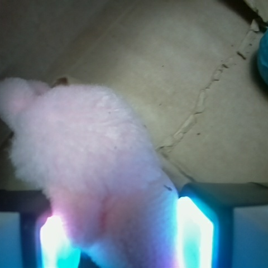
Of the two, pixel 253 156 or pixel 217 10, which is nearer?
pixel 253 156

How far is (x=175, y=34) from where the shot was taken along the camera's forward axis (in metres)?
0.102

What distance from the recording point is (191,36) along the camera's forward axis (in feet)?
0.338

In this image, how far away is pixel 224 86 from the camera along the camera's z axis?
0.097 metres

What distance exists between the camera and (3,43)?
0.072 m

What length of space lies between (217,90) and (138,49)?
46 mm

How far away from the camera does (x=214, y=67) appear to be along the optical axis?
100 millimetres

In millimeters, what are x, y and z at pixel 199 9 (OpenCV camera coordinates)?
(39, -74, 108)

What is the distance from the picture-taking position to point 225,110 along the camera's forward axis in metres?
0.094

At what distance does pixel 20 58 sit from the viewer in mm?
78

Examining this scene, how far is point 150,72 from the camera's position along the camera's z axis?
9.5 cm

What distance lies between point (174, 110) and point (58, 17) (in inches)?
2.90

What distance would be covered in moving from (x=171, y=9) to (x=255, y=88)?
6.5 cm

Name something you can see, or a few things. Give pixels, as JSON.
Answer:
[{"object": "pink bunny", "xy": [82, 145]}]

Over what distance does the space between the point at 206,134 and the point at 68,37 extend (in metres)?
0.083

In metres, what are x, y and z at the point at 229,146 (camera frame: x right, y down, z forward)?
(0.045, 0.006, 0.089)
